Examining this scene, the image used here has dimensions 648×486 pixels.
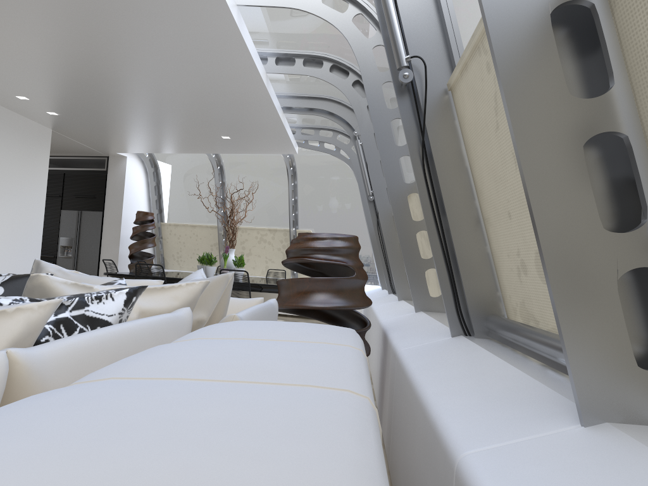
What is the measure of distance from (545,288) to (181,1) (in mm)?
3446

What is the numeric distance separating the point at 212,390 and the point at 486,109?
1.79 m

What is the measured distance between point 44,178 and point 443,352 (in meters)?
8.23

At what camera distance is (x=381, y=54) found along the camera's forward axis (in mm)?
4853

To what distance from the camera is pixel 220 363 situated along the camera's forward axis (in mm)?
891

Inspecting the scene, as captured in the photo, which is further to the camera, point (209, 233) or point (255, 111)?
point (209, 233)

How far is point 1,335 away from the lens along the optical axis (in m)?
0.95

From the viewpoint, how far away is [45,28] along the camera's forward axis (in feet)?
15.8

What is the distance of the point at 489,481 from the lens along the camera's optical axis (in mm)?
1034

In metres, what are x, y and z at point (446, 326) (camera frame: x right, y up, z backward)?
(0.68, -0.47, -3.12)

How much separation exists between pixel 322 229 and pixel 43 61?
20.4 feet

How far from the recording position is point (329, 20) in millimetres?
4383

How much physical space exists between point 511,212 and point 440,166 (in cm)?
59

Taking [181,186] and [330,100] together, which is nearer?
[330,100]

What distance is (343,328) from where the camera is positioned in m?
1.61

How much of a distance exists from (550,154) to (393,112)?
323cm

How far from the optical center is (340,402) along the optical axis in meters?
0.70

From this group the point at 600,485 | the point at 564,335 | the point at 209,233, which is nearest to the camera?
the point at 600,485

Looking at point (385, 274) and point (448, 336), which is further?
point (385, 274)

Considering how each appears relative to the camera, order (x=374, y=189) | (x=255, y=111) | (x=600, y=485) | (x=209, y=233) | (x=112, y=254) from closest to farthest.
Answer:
(x=600, y=485), (x=374, y=189), (x=255, y=111), (x=112, y=254), (x=209, y=233)

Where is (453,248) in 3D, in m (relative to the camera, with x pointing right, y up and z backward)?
(0.63, -0.03, -2.73)

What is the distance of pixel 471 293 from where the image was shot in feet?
8.64

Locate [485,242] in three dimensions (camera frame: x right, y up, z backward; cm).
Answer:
(76, 0, -264)
